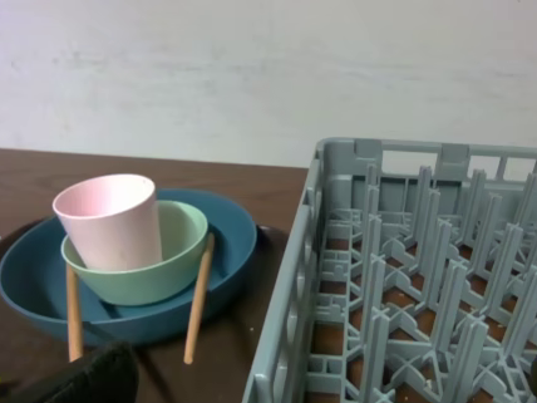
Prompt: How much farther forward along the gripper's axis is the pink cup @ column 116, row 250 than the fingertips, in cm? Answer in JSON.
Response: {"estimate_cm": 20.5}

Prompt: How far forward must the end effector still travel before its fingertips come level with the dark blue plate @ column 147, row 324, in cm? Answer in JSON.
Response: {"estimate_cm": 15.5}

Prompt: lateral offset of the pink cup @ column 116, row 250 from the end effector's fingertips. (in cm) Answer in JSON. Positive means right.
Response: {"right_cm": -16.7}

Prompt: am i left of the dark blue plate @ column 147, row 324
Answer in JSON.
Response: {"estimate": false}

